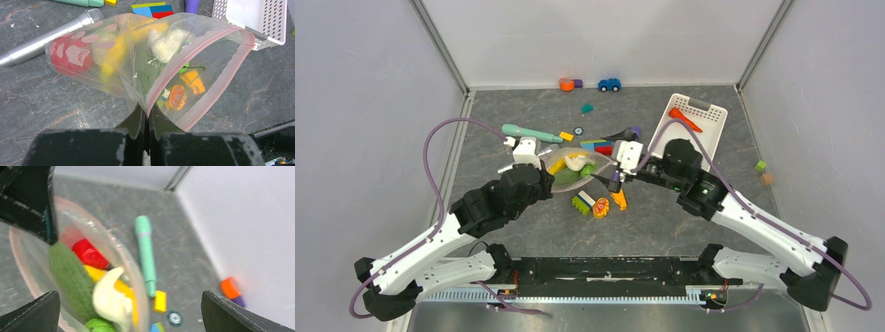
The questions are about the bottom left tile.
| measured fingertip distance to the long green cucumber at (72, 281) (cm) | 16.8 |
